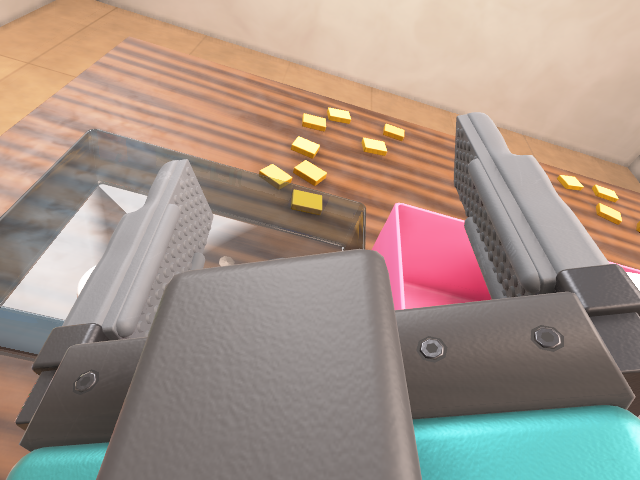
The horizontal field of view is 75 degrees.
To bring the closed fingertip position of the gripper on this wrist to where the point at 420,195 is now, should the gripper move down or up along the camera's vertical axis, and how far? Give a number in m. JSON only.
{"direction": "up", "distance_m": 0.060}

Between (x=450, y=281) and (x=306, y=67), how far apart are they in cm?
267.4

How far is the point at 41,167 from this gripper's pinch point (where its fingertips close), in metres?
0.60

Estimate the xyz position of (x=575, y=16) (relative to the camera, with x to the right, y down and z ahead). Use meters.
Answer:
(1.580, -1.382, 2.592)

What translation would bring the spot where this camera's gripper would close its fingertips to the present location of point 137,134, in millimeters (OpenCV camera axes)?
(-309, -152, 551)

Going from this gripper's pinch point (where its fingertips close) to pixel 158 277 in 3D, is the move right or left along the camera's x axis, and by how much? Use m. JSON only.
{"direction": "left", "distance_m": 0.048}

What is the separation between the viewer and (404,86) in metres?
2.99

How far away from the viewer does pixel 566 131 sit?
310.4cm

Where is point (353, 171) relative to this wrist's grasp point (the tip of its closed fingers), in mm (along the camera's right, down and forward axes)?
(63, -106, 649)

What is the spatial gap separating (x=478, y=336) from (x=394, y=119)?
1004 millimetres

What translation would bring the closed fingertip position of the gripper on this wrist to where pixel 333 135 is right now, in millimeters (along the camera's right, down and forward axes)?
(27, -193, 724)

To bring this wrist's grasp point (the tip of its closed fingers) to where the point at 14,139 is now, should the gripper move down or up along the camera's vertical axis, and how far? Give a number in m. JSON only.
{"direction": "up", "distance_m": 0.123}

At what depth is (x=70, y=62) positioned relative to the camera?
86.02 inches

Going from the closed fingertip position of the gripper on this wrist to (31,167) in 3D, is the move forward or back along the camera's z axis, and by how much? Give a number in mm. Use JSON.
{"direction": "forward", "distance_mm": 435}

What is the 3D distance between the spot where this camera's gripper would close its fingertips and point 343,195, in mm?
590

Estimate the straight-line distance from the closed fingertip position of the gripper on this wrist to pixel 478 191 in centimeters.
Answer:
6.0

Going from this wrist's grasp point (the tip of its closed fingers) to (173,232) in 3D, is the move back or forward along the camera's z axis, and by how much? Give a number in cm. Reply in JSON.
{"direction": "back", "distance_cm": 2.2}

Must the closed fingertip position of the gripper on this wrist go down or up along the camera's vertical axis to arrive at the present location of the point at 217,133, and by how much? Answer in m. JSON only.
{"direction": "up", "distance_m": 0.170}

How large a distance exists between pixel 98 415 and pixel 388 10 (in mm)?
3030

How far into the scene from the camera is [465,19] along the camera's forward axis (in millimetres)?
2660
